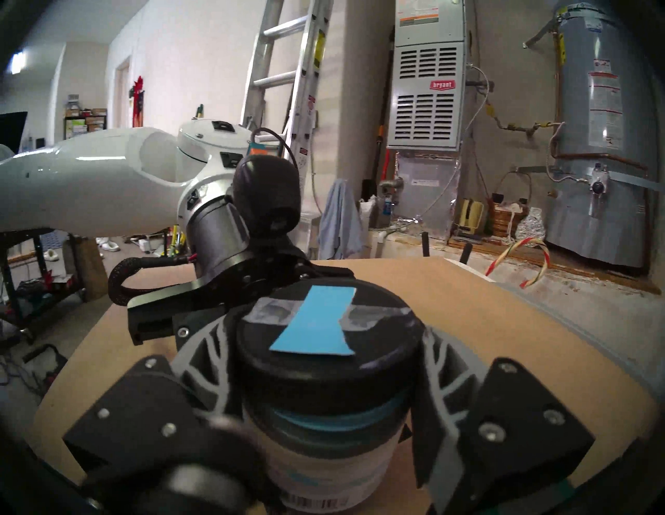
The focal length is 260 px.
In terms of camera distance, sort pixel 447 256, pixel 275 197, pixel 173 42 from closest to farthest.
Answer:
pixel 275 197 < pixel 447 256 < pixel 173 42

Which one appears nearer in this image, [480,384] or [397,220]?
[480,384]

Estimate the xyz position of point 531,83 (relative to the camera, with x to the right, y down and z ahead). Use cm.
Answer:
(134.8, -111.3, 135.3)

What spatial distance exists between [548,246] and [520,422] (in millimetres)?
1664

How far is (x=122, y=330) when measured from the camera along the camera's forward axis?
20.1 centimetres

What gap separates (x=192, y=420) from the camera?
0.051 meters

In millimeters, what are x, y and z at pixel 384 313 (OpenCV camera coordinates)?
(22, 24, 98)

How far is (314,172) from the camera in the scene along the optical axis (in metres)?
1.537

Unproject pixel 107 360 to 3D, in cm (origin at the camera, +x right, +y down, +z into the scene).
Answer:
(-17.1, 8.5, 16.4)

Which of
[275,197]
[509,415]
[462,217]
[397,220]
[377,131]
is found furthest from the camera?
[377,131]

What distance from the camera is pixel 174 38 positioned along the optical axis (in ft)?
7.166

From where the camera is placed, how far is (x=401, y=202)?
1.492 m

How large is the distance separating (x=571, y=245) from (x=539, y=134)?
2.807 ft

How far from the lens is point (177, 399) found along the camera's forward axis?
0.057 m

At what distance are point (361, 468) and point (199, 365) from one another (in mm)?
68

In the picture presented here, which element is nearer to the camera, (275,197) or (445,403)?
(445,403)

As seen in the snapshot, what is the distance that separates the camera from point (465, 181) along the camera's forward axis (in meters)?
1.535

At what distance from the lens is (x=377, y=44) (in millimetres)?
1476

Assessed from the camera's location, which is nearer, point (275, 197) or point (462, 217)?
point (275, 197)

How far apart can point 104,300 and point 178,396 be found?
2167 mm

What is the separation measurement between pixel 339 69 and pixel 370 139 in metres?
0.496

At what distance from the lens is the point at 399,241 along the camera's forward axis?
1324 mm

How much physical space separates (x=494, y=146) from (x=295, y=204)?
196.0 cm
